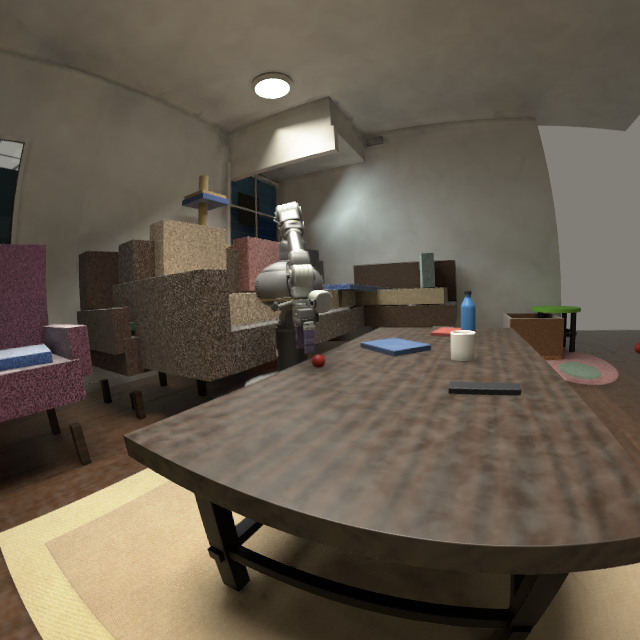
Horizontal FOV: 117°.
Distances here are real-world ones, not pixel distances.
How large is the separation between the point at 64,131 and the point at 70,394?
236.0cm

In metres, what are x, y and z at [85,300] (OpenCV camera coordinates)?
(-1.662, -0.138, 1.788)

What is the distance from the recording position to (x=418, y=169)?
12.117 feet

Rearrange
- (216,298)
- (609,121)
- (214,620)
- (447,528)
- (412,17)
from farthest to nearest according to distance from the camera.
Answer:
(609,121)
(412,17)
(216,298)
(214,620)
(447,528)

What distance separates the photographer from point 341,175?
13.737 ft

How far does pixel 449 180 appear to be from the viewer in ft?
11.590

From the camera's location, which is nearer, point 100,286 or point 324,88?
point 100,286

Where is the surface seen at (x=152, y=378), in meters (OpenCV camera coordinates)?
(-1.594, 0.557, 2.659)

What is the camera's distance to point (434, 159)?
11.734 ft

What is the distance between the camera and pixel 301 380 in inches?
33.32

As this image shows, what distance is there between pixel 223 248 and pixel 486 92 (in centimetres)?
337.3

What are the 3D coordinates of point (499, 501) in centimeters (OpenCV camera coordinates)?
(20.2, 20.4, 27.1)

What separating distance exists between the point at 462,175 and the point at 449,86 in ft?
3.912

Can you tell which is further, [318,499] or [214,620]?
[214,620]

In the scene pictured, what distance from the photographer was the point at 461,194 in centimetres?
349.0

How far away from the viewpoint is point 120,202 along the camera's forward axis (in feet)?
7.797

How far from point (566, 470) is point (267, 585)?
2.280ft

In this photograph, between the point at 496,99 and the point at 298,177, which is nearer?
the point at 496,99

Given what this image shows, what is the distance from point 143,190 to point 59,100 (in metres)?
1.314

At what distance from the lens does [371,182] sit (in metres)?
4.006

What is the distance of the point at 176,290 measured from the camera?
1429 millimetres

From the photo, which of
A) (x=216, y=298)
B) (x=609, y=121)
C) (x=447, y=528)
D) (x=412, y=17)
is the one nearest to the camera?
(x=447, y=528)

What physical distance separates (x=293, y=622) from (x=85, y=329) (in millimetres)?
1318
